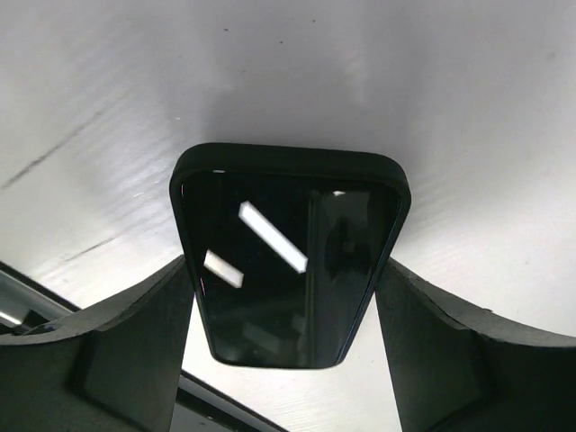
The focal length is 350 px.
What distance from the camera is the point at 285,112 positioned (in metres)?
0.113

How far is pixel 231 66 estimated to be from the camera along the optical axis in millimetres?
104

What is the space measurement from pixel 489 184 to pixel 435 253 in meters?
0.038

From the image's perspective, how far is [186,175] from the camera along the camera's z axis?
0.105 metres

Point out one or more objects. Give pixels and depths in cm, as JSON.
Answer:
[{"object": "phone", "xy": [290, 270], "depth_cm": 13.4}]

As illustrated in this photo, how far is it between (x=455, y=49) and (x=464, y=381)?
0.282 ft

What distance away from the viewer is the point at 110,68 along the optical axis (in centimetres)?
10.6

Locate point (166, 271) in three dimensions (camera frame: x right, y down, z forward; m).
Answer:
(-0.043, 0.017, 0.122)

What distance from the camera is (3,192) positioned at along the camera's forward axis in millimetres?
141

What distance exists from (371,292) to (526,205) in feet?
0.223

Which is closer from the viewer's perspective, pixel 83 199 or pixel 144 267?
pixel 83 199

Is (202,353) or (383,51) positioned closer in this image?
(383,51)

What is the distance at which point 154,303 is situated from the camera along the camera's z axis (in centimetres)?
10.0

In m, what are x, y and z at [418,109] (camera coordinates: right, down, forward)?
(0.040, -0.035, 0.110)

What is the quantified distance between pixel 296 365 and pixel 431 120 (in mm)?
142

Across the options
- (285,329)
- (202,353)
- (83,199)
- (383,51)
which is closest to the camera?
(383,51)

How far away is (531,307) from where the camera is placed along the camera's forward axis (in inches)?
6.88

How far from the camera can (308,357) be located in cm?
18.3
